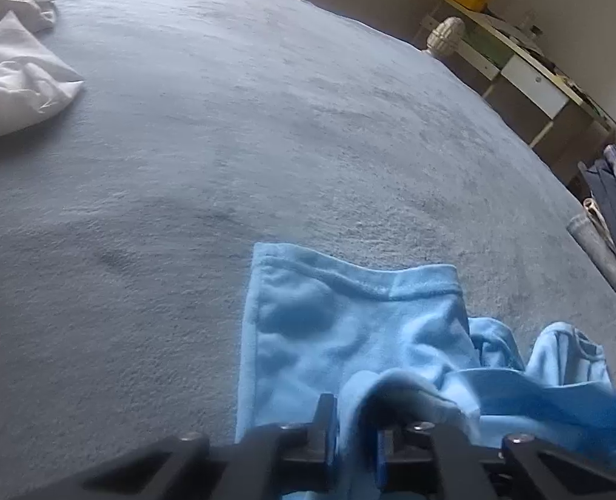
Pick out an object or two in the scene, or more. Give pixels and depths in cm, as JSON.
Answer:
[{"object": "wide grey-blue bed", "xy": [228, 114], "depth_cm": 37.2}, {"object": "cluttered desk", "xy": [525, 60], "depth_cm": 142.3}]

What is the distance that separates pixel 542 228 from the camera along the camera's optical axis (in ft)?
1.83

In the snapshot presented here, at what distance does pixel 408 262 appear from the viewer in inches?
13.36

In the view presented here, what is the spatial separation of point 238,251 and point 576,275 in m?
0.46

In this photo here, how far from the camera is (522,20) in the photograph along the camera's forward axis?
185.5 cm

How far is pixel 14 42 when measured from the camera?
29.1 cm

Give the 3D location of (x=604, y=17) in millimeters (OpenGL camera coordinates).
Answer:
(1316, 1127, -1546)

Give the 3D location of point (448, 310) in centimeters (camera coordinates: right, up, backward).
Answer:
(8.5, -3.6, -26.4)

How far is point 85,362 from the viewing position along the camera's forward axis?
0.569ft

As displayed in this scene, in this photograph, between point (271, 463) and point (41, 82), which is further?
point (41, 82)

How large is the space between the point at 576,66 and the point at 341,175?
1920 millimetres

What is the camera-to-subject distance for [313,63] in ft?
1.88

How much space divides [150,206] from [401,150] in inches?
12.64

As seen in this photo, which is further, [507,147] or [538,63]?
[538,63]

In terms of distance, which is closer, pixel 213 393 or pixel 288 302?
pixel 213 393

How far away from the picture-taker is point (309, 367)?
0.22 meters

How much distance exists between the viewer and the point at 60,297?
18.8cm

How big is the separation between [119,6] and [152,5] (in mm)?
55
